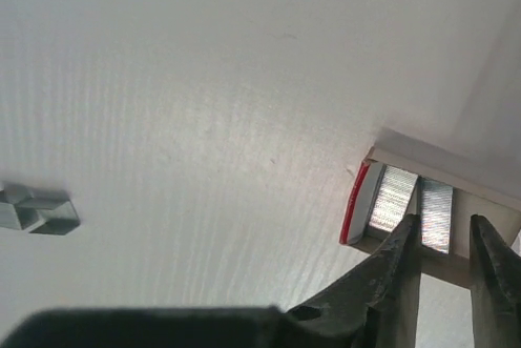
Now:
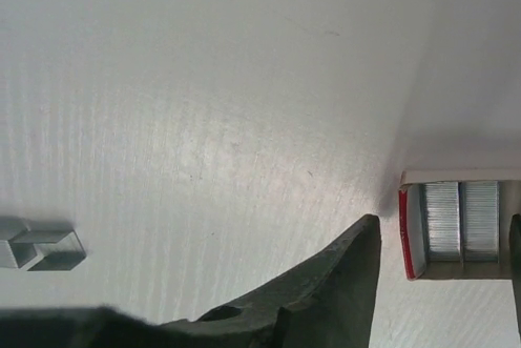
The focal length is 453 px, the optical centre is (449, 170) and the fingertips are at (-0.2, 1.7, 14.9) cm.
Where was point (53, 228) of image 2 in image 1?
[53, 197]
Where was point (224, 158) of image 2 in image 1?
[197, 143]
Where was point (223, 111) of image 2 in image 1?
[196, 101]
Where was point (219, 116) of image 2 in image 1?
[192, 105]
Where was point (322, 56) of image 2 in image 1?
[282, 56]
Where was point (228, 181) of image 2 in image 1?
[201, 164]
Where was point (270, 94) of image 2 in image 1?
[237, 88]
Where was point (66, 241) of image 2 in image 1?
[63, 209]
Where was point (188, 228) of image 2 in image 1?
[167, 205]
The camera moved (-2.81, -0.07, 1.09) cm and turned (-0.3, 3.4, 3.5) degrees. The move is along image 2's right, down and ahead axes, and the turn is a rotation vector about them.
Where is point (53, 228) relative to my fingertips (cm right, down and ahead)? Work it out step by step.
Match in image 1: (53, 197)
Lens distortion: small
Without the rotation = (53, 197) rotated by (0.3, -3.4, -3.5) degrees = (6, 222)
Parallax in x = 6 - 53 = -47 px
Pixels from centre = 6 - 449 = -443 px
Depth = (focal length × move right - pixels from centre × move ahead) / parallax = (453 × (-2.81) - (-443) × 1.09) / (-47) = (-1272.93 - (-482.87)) / (-47) = -790.06 / (-47) = 16.8 cm
Right of the camera ≈ -14.9 cm
Down from the camera ≈ 2.2 cm
From the fingertips = (right, down, depth) - fingertips = (-14.9, 2.2, 16.8) - (-0.2, 1.7, 14.9) = (-14.7, 0.5, 1.9) cm
Between the fingers? no
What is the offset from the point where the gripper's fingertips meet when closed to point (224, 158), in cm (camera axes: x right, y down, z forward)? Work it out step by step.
Match in image 1: (197, 143)
Lens distortion: small
Without the rotation = (197, 143) rotated by (0.3, -3.4, -3.5) degrees = (159, 156)
Parallax in x = 159 - 224 = -65 px
Pixels from centre = 159 - 449 = -290 px
Depth = (focal length × move right - pixels from centre × move ahead) / parallax = (453 × (-2.81) - (-290) × 1.09) / (-65) = (-1272.93 - (-316.1)) / (-65) = -956.83 / (-65) = 14.7 cm
Right of the camera = (x - centre x) × depth / focal length = (224 - 449) × 14.7 / 453 = -7.3 cm
Down from the camera = (y - centre y) × depth / focal length = (158 - 170) × 14.7 / 453 = -0.4 cm
From the fingertips = (right, down, depth) - fingertips = (-7.3, -0.4, 14.7) - (-0.2, 1.7, 14.9) = (-7.1, -2.1, -0.2) cm
Between the fingers? no
